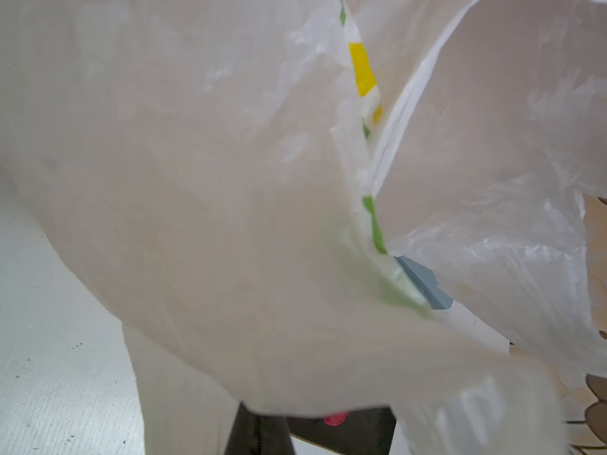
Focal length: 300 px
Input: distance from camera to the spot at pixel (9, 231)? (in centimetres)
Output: 18.2
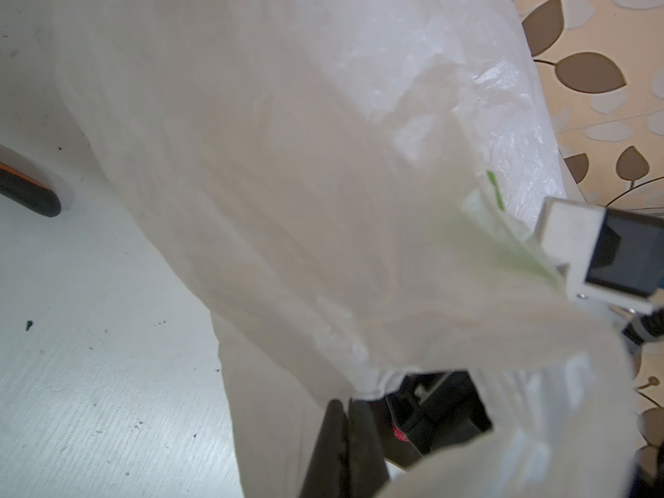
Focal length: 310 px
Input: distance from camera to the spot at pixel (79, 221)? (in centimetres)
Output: 20.0
